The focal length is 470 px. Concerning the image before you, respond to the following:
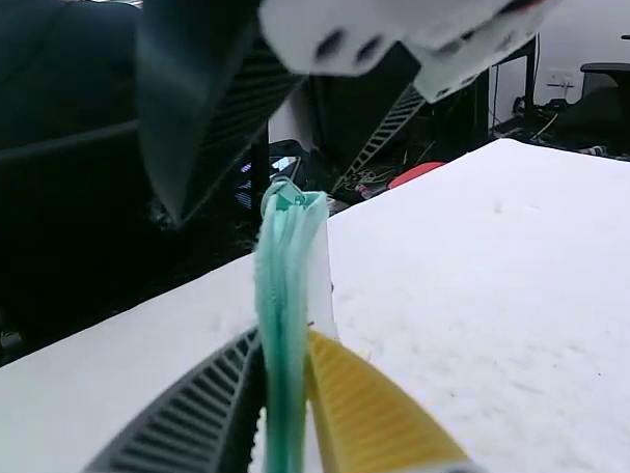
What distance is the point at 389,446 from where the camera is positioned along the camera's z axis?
0.086 meters

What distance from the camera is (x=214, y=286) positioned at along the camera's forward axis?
51.9 cm

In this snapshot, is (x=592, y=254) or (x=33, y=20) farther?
(x=33, y=20)

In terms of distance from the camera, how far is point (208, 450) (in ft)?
0.276

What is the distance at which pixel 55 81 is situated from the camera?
27.75 inches

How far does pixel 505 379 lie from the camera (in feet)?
1.108

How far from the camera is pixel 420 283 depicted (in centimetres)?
44.6

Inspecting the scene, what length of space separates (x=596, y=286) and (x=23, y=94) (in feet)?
2.502

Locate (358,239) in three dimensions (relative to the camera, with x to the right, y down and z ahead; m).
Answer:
(0.050, 0.003, 0.535)

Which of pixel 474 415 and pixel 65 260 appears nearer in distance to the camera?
pixel 474 415

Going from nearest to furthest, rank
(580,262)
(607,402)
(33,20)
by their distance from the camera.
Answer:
(607,402)
(580,262)
(33,20)

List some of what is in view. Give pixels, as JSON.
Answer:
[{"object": "pouch", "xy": [288, 250]}]

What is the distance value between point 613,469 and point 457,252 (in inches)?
9.52

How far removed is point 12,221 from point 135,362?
0.359m

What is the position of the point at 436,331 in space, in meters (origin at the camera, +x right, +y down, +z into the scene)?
(0.101, 0.079, 0.392)

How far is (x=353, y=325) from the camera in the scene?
41.6 cm

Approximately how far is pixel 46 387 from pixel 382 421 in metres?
0.454

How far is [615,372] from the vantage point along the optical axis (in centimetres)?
31.8
